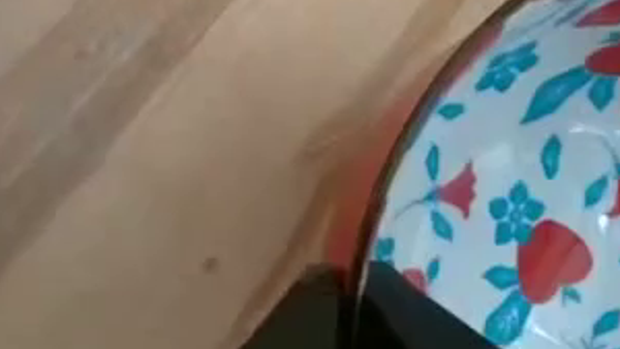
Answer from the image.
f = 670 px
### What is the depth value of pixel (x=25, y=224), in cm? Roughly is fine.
13 centimetres

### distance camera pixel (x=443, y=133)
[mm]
143 millimetres

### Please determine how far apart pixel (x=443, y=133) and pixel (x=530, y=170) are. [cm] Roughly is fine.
3 centimetres

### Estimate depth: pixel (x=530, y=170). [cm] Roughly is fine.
16 centimetres

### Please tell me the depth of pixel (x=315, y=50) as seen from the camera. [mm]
164 millimetres

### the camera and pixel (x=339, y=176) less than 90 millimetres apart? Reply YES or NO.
NO

